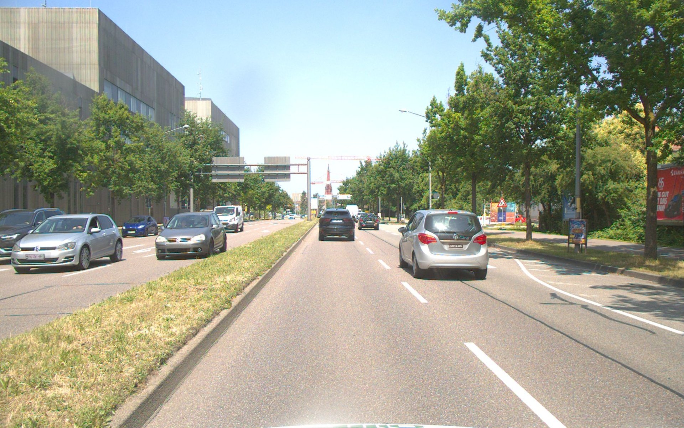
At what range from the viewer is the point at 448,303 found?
974 cm

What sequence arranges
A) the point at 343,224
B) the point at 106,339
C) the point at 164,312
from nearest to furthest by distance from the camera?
the point at 106,339 < the point at 164,312 < the point at 343,224

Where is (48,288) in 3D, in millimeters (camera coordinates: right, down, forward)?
(-5938, 1473, 11406)

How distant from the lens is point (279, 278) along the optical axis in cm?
1312

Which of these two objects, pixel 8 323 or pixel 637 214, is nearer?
pixel 8 323

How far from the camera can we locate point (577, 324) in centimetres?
799

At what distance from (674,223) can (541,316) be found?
2264cm

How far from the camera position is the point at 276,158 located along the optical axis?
239 ft

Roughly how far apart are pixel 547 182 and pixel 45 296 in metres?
38.8

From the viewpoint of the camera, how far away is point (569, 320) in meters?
8.36

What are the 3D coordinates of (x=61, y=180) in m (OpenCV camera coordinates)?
(-16.89, -1.68, 34.00)

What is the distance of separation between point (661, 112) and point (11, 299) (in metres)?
14.4

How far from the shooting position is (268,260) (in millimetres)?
15042

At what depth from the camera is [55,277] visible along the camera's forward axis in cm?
1376

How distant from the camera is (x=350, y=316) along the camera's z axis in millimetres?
8463

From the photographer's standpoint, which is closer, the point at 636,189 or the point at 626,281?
the point at 626,281

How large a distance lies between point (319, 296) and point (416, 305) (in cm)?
185

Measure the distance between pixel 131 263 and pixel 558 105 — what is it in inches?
714

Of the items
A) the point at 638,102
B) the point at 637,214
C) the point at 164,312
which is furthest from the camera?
the point at 637,214

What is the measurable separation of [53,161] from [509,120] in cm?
2529

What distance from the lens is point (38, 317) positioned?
8.02 m

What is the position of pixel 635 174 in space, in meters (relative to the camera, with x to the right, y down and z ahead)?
(17.94, -2.12, 35.87)
